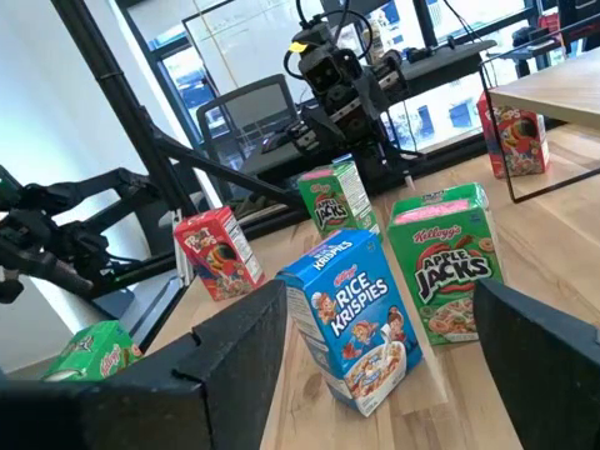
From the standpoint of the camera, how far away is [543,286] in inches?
13.40

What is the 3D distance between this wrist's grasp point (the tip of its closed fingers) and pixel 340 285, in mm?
175

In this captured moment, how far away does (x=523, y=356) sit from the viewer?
0.247 feet

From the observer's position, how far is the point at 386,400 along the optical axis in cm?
30.9

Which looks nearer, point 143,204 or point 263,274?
point 263,274

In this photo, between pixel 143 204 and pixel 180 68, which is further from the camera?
pixel 180 68

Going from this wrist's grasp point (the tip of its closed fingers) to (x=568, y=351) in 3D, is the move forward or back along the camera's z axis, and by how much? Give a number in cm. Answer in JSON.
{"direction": "back", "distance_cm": 4.6}

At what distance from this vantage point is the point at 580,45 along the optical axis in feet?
7.200

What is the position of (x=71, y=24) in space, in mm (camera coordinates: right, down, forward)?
(-360, -319, 684)

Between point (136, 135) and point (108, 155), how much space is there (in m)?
2.338

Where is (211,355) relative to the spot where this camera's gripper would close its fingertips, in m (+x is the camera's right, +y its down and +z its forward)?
(-0.037, 0.002, -0.040)

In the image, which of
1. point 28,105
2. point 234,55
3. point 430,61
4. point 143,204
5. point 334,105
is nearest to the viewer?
point 334,105

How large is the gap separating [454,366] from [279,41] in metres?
3.179

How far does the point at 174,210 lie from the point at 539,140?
0.634m

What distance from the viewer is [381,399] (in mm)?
308

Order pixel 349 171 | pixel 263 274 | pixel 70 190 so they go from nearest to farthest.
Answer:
pixel 349 171 → pixel 263 274 → pixel 70 190

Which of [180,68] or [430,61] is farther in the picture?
[180,68]

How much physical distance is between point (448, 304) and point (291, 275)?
0.131 meters

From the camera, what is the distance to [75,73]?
267.0 cm

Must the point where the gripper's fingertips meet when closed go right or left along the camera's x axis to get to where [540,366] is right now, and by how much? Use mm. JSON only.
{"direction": "right", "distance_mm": 21}

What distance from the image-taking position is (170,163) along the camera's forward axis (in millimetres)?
776

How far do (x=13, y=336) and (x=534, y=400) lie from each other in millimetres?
3361

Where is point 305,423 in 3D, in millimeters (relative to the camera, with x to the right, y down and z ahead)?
(5, 159, 325)

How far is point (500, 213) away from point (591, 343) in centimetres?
47.8

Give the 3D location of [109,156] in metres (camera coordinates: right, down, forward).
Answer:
(-1.260, -0.455, 2.849)

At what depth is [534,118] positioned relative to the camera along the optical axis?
51.6 cm

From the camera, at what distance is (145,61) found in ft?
10.641
